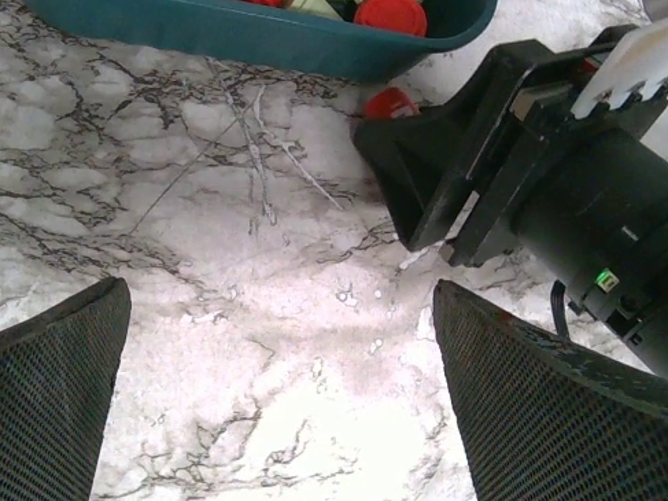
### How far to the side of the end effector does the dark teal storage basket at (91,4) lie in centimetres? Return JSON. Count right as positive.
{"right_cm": -7.3}

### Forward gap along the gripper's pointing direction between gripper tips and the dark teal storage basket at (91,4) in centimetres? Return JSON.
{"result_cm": 12.6}

